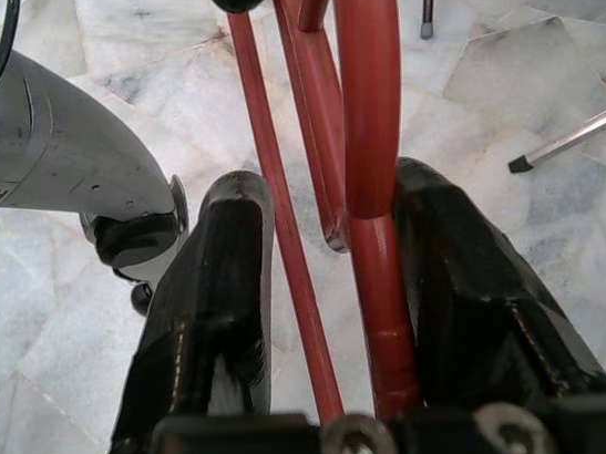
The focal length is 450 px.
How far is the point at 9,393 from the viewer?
2.448 ft

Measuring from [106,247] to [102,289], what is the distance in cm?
49.2

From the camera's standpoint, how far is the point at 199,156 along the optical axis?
2.922ft

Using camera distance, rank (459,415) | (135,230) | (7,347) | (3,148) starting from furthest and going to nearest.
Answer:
1. (7,347)
2. (135,230)
3. (3,148)
4. (459,415)

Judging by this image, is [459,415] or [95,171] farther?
[95,171]

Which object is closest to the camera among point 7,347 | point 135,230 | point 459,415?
point 459,415

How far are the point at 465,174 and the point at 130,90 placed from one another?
2.396 feet

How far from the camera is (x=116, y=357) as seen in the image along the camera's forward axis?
0.752 m

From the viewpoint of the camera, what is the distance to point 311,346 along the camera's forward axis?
16.1cm

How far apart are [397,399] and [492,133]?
913 millimetres

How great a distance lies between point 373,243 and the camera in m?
0.075

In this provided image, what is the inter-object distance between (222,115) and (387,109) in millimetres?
910

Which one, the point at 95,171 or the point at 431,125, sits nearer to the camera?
the point at 95,171

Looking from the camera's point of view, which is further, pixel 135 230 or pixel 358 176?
pixel 135 230

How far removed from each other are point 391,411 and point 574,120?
998 millimetres

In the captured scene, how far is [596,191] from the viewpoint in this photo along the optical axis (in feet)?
2.732

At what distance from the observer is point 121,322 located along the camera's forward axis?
0.772 metres

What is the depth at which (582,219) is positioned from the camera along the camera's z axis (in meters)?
0.813

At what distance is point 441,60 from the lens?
0.960 m

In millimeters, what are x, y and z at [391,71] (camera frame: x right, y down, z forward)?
(13, -22, 64)

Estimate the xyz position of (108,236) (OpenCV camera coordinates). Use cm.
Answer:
(-15.8, 0.7, 35.6)

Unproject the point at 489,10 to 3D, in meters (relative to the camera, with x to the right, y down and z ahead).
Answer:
(0.421, -0.491, 1.007)

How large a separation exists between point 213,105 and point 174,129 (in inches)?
3.78
